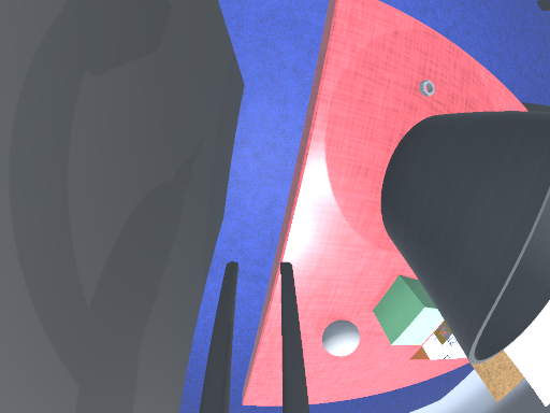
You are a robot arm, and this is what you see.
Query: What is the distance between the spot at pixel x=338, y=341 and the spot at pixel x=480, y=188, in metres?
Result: ~0.198 meters
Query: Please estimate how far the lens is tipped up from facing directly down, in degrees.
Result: ~22°
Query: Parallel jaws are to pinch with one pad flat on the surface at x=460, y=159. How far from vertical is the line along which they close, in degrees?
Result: ~84°
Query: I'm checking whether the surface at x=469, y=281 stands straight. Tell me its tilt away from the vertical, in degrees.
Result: ~4°
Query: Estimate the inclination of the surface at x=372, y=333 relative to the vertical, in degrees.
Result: ~90°
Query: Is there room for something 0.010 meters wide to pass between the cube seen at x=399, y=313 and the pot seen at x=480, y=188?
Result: yes
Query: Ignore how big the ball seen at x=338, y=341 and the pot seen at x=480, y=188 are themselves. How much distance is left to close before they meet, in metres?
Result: ~0.091 meters
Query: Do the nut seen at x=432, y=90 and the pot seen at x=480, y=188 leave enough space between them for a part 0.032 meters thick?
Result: no
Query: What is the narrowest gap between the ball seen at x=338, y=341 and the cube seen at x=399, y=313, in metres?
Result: ~0.025 meters
